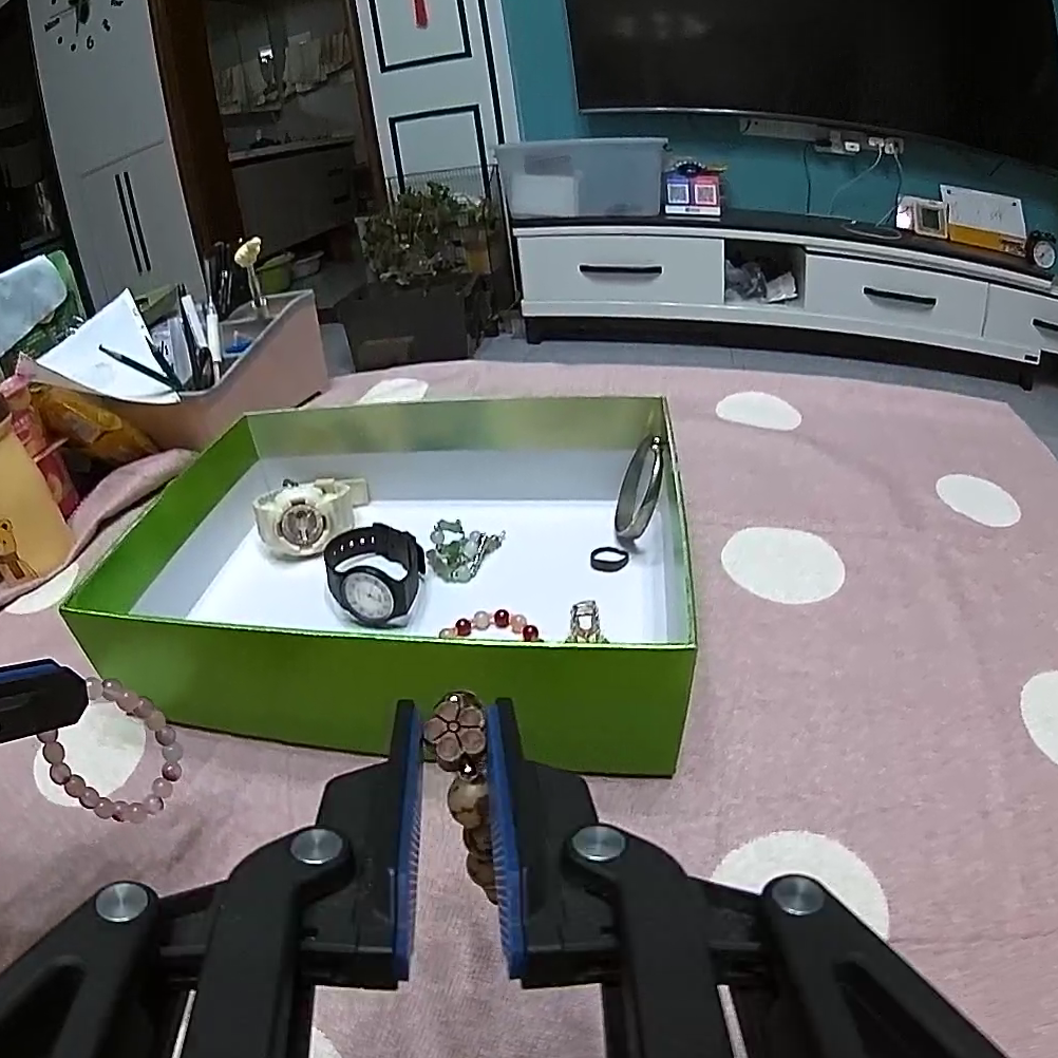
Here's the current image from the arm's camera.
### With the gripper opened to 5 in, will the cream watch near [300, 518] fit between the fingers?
Yep

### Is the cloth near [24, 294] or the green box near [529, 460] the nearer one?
The green box

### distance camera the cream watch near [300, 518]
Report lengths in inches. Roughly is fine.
Roughly 15 in

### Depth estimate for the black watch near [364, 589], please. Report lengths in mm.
Roughly 325 mm

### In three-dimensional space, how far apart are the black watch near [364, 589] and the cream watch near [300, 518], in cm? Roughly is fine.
Roughly 9 cm

